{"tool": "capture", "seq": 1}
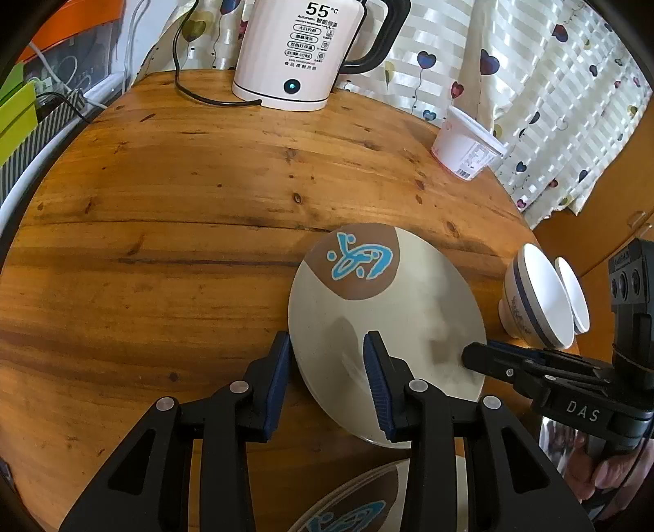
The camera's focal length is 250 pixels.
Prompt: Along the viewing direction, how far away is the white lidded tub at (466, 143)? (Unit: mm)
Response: 289 mm

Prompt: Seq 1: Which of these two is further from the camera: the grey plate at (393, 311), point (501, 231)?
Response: point (501, 231)

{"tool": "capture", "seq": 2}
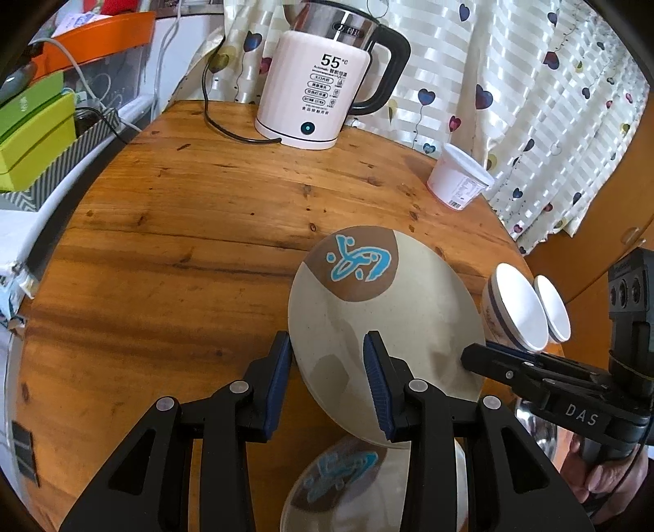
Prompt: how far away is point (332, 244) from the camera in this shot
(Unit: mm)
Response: 156 mm

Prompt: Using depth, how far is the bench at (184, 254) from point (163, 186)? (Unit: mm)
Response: 103 mm

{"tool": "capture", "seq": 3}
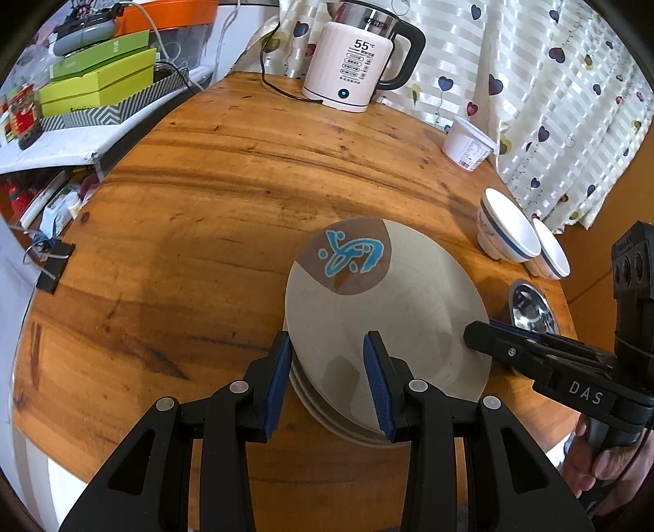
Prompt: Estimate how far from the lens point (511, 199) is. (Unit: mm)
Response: 484 mm

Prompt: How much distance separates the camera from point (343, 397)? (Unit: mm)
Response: 113 mm

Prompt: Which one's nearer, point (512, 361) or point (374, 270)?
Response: point (512, 361)

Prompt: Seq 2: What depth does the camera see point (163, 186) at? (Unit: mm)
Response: 221 mm

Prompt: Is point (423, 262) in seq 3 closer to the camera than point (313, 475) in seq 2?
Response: no

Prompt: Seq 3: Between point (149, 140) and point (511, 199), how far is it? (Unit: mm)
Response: 738 mm

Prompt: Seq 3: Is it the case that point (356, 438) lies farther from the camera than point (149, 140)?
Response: no

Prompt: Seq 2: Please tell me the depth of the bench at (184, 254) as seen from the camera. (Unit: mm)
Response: 188 mm

